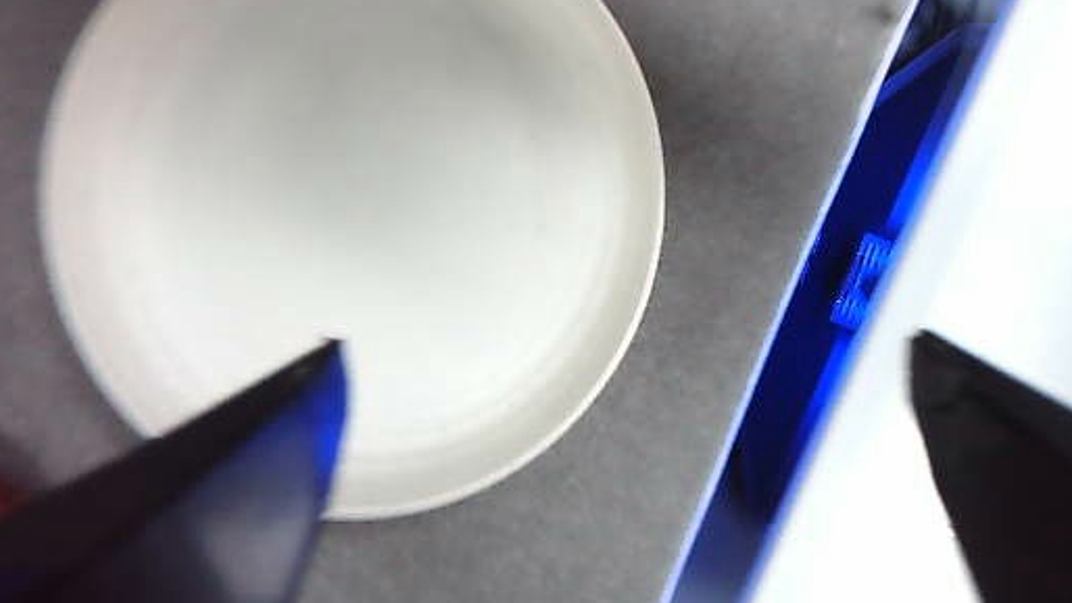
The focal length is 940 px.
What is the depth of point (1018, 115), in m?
0.292
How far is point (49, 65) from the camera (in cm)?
33.0
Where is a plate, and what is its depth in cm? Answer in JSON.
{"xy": [351, 115], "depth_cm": 31.0}
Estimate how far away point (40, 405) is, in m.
0.333
